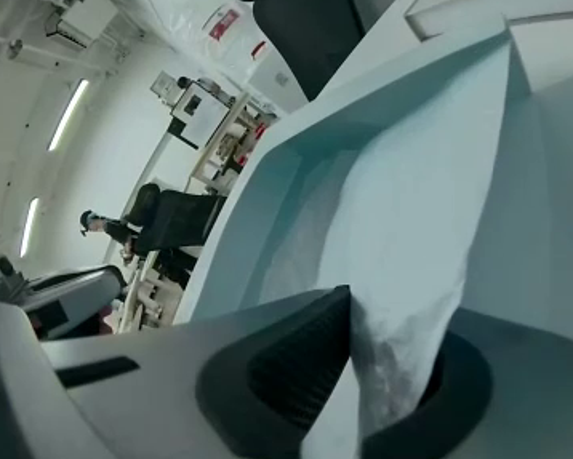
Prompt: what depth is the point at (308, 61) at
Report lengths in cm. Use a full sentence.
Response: In this image, the depth of the point at (308, 61) is roughly 67.0 cm.

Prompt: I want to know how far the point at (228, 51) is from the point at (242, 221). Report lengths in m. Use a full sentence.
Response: The segment joining the point at (228, 51) and the point at (242, 221) has a length of 1.232 m.

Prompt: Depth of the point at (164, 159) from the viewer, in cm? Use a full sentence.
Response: The point at (164, 159) lies at roughly 547.5 cm from the camera.

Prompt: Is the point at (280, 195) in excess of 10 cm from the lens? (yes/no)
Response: Yes

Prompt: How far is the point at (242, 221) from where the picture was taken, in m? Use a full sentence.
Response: The point at (242, 221) lies at roughly 0.196 m from the camera.

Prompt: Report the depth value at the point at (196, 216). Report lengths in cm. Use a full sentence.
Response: Seen from the camera, the point at (196, 216) lies at a depth of 166.8 cm.

